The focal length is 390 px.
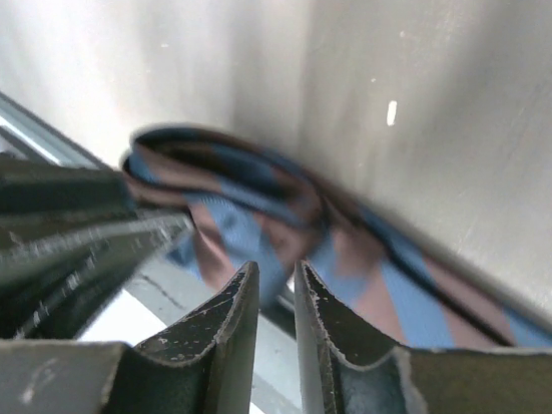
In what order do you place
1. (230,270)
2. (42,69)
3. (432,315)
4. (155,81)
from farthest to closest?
(42,69), (155,81), (230,270), (432,315)

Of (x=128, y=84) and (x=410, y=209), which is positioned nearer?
(x=410, y=209)

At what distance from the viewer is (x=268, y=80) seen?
16.0cm

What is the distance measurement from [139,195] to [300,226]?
66 mm

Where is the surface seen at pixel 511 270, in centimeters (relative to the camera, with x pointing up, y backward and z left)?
(-2.1, -12.9, -7.9)

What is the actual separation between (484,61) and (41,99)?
33.0cm

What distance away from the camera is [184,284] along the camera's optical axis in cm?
30.2

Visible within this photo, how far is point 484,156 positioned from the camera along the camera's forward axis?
118mm

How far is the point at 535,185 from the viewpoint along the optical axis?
11.2 centimetres

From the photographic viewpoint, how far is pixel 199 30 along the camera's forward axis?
17.1 cm

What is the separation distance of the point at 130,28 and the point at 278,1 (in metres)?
0.098

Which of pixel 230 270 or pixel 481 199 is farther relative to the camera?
pixel 230 270

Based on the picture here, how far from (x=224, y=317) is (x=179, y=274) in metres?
0.221

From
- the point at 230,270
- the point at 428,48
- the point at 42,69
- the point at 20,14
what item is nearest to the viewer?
the point at 428,48

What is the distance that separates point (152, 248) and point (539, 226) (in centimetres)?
14.0

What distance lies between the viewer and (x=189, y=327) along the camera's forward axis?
3.32 inches

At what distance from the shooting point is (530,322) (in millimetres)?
132

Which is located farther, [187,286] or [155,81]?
[187,286]

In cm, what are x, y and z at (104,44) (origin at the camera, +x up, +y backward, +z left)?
(9.1, -22.4, 9.7)

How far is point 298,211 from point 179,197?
0.152 ft

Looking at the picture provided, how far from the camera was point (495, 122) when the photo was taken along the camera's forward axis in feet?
0.367

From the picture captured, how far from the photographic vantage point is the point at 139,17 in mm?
194

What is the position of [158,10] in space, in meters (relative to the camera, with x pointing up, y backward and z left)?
(0.090, -0.182, 0.054)
